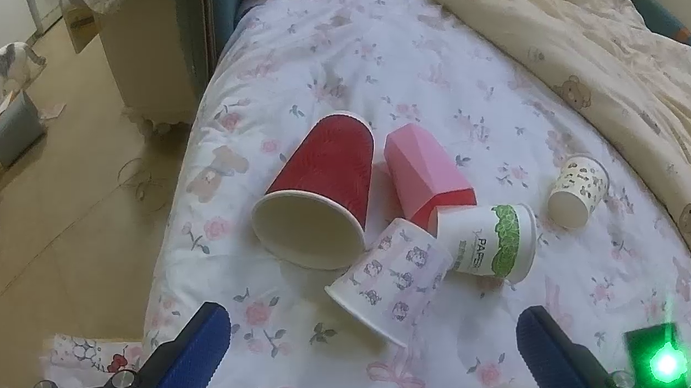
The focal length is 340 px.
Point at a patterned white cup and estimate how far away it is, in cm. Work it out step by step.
Location: (390, 288)
Endpoints: (361, 322), (429, 234)
Span in pixels = √((429 − 361)² + (322 − 234)²) = 111 px
True span ≈ 7.2 cm
Depth = focal length × true span / span in pixels = 340 × 7.2 / 111 = 22.1 cm
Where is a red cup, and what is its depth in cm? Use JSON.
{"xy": [310, 218], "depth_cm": 23.2}
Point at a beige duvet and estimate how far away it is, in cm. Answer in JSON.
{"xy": [652, 94], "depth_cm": 49.9}
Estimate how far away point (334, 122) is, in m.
0.294
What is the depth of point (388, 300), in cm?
20.7
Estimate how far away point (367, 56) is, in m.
0.451
